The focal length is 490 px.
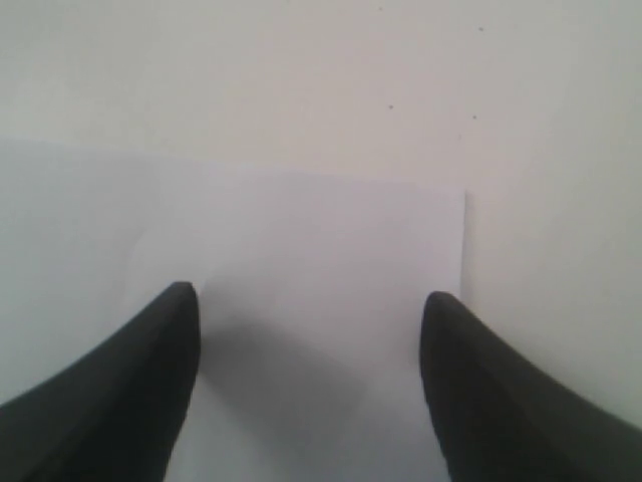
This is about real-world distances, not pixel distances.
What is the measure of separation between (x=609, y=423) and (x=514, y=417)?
13mm

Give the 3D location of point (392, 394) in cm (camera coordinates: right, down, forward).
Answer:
(1.9, 4.5, 12.9)

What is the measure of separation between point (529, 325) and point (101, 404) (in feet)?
0.348

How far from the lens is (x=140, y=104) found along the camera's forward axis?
13.7 cm

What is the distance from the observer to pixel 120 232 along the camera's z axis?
13.3 centimetres

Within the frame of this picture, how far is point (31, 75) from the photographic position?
138 millimetres

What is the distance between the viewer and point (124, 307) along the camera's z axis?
13.0cm

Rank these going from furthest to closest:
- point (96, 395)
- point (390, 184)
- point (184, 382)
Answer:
point (390, 184)
point (184, 382)
point (96, 395)

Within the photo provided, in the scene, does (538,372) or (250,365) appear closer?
(538,372)

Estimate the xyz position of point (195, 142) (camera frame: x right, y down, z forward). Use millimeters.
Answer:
(-34, -22, 136)

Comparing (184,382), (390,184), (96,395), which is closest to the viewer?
(96,395)

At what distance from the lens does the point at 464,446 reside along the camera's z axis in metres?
0.094

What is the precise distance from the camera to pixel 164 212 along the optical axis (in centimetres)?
13.4

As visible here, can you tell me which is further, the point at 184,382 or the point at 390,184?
the point at 390,184

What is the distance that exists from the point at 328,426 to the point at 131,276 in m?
0.064

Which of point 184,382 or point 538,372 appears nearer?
point 538,372

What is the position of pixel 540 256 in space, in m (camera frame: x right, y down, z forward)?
(0.060, 0.010, 0.135)

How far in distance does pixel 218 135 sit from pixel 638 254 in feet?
0.391

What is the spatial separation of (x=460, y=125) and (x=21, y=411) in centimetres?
11.9

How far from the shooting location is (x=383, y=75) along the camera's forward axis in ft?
0.461

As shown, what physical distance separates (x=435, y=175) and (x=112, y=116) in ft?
0.296

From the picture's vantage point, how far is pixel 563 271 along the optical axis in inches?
5.29

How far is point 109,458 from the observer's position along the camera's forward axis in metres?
0.071
